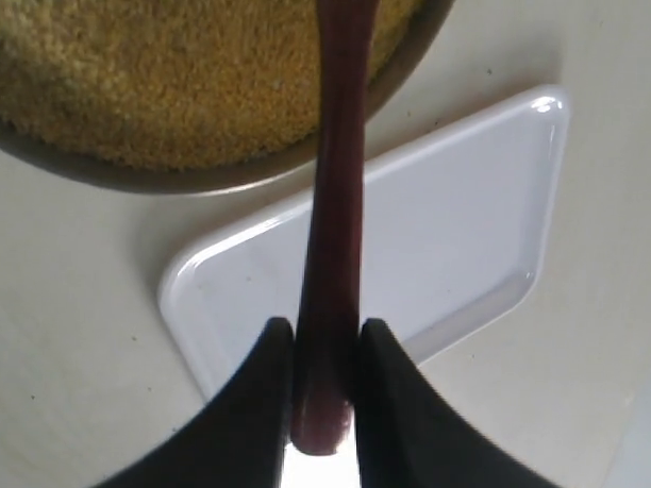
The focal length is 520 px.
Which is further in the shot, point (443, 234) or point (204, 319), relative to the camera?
point (443, 234)

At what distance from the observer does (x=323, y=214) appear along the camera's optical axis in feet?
0.357

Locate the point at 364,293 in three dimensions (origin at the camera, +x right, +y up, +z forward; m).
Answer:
(0.025, -0.032, 0.336)

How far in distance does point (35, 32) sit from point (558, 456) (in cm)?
83.4

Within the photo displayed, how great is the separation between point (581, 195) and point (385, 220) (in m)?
0.186

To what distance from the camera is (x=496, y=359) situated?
0.486m

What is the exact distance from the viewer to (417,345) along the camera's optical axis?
39.8 centimetres

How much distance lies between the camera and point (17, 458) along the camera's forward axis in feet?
0.892

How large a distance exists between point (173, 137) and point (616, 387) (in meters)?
0.755

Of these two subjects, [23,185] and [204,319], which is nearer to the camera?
[23,185]

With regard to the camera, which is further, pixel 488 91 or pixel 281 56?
pixel 488 91

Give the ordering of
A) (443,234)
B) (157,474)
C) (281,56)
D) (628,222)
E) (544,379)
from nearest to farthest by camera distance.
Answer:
1. (157,474)
2. (281,56)
3. (443,234)
4. (628,222)
5. (544,379)

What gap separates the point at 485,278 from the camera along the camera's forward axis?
0.397m

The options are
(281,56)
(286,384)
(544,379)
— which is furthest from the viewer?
(544,379)

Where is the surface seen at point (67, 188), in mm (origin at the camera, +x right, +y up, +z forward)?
(-101, 22, 206)

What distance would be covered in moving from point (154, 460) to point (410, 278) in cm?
29.4

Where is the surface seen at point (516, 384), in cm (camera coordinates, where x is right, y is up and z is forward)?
(19.3, -14.2, 54.1)

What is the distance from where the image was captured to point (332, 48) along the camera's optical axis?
107mm

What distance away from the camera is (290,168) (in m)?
0.161

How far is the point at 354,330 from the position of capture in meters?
0.111

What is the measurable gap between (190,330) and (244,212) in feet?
0.234

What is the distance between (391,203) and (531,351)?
296 millimetres

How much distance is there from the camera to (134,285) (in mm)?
247
